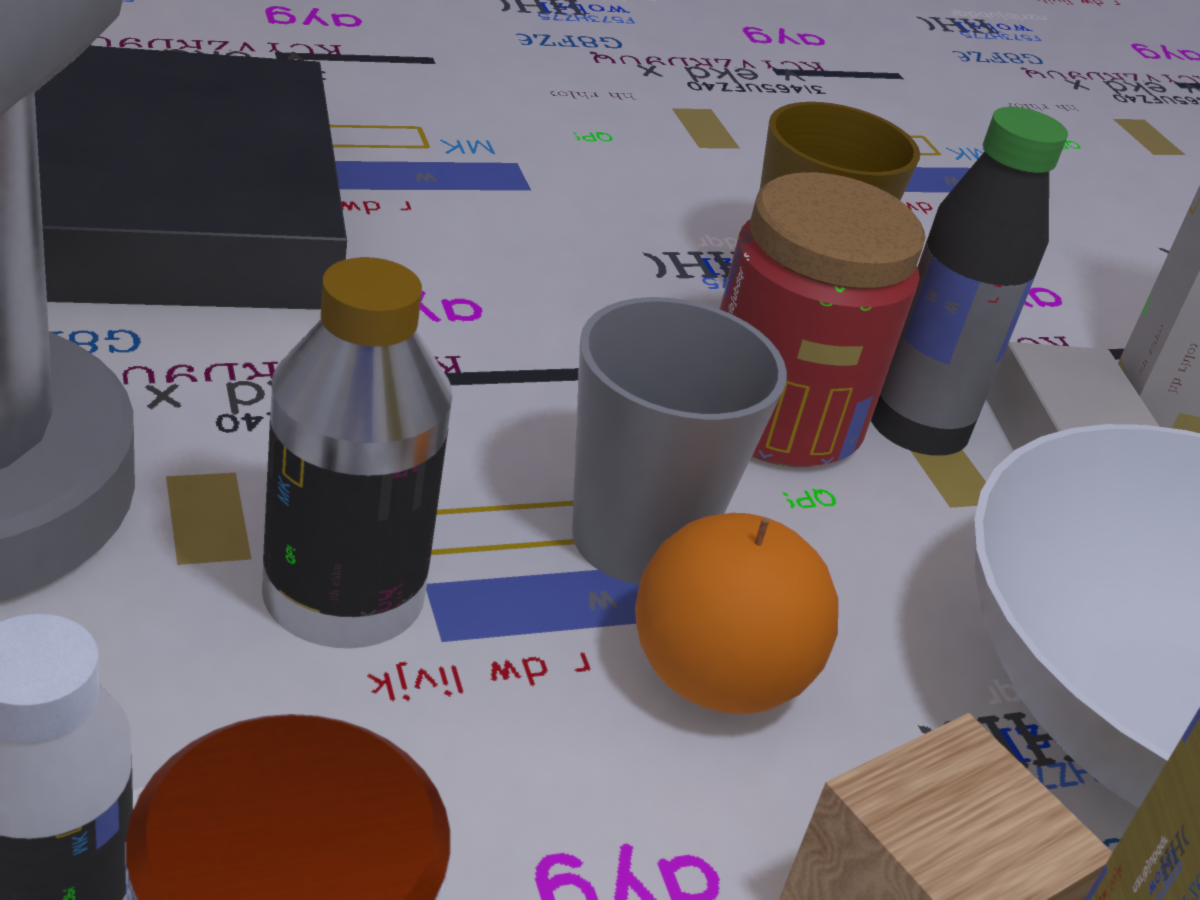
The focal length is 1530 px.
**What's the camera depth reading for the bottle at [355, 463]?
[A] 472 mm
[B] 84 mm
[C] 149 mm
[D] 265 mm**
[A] 472 mm

**distance from camera to the cup at [656, 447]?
[A] 522 mm
[B] 776 mm**
[A] 522 mm

**From this vantage point, how far off is the jar at [825, 305]?
[A] 205 mm
[B] 121 mm
[C] 590 mm
[D] 348 mm**
[C] 590 mm

**Is it the case that pixel [1116, 733] is closer to the camera than pixel [216, 358]?
[A] Yes
[B] No**
[A] Yes

